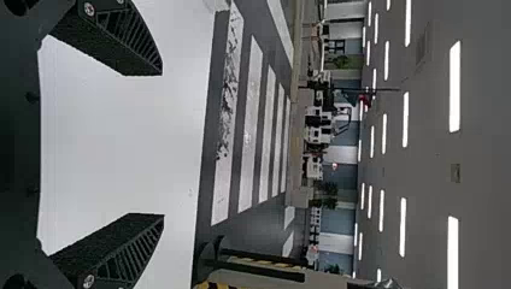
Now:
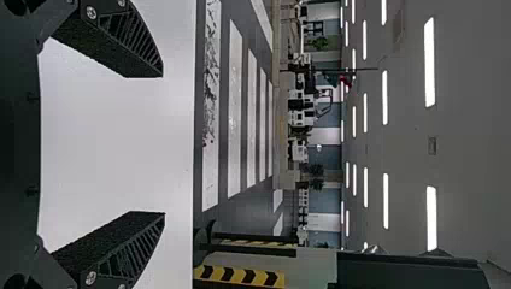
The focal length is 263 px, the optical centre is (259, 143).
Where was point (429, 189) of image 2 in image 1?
[451, 219]
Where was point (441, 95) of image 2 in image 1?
[466, 121]
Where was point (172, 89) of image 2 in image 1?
[182, 110]
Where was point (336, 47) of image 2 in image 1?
[357, 66]
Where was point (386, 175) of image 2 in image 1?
[404, 199]
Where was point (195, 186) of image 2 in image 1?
[206, 199]
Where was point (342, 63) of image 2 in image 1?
[363, 82]
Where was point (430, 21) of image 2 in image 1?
[457, 45]
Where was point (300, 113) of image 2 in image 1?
[317, 130]
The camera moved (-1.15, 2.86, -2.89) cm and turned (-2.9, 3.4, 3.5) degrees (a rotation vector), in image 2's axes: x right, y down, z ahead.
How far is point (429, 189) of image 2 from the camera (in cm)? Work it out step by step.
Match in image 1: (451, 219)
Lens distortion: small
Without the rotation = (451, 219) rotated by (2.9, -3.4, -3.5) degrees = (430, 191)
Disparity in y = 191 − 189 = 2 px, too small to triangulate
Depth ≈ 367.5 cm
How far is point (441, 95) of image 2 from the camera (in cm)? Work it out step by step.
Match in image 1: (466, 121)
Lens distortion: small
Without the rotation = (466, 121) rotated by (2.9, -3.4, -3.5) degrees = (441, 97)
Disparity in y = 97 − 95 = 2 px, too small to triangulate
Depth ≈ 342.6 cm
